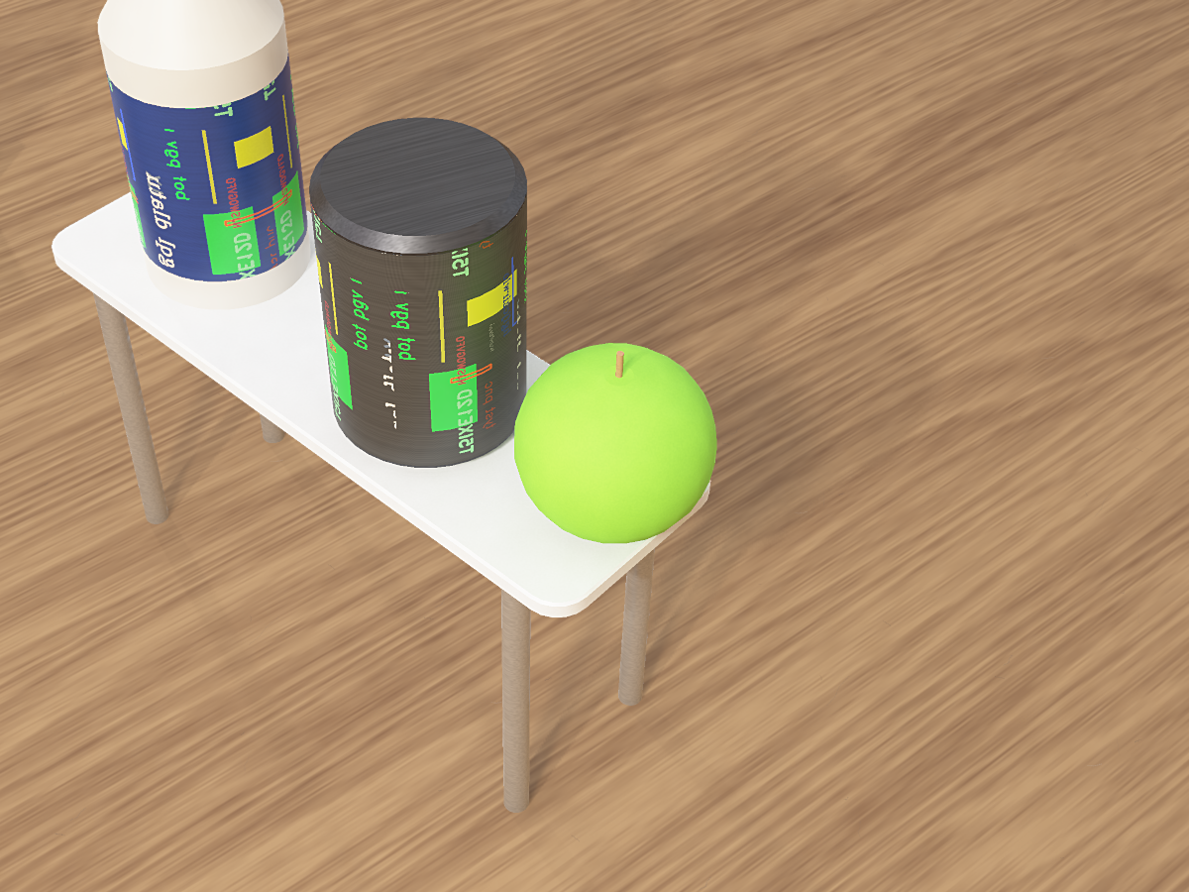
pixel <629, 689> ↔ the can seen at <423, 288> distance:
25.0 centimeters
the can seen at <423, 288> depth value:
57.0 centimeters
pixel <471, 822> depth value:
71.5 centimeters
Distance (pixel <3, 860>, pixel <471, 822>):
19.0 centimeters
